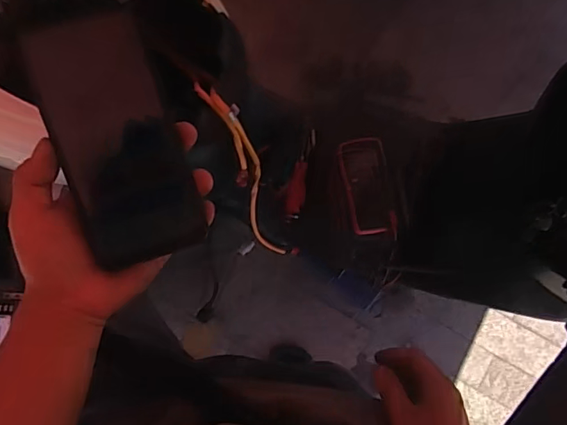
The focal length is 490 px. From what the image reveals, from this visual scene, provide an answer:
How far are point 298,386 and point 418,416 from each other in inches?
4.42

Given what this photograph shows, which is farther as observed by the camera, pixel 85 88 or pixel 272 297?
pixel 272 297

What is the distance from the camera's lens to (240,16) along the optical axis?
1380mm

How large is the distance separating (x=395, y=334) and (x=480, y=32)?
811 mm

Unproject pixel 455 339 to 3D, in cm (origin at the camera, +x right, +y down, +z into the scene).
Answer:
(42.3, 31.2, 121.0)

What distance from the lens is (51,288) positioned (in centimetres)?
31.5

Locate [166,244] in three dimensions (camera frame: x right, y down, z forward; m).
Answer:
(-0.080, 0.022, 0.335)

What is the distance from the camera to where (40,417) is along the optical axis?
11.85 inches

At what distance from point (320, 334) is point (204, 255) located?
340 mm

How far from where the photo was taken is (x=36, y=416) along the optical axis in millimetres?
300

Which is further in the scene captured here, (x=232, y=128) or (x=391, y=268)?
(x=391, y=268)

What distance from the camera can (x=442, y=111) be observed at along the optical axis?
1.30m

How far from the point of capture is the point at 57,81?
0.30m

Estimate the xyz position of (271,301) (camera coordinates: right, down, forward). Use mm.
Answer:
(-29, 207, 1140)

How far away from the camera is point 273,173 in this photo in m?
0.96

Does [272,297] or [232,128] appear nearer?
[232,128]

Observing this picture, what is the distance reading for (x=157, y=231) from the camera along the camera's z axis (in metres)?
0.33

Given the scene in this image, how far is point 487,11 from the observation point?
128.2 cm

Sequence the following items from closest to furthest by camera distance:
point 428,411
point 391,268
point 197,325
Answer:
point 428,411 → point 391,268 → point 197,325

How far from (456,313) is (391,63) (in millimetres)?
669

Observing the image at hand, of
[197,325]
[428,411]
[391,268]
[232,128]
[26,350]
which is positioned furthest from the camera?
[197,325]

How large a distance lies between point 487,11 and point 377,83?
1.093ft

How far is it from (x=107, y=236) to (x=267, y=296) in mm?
830
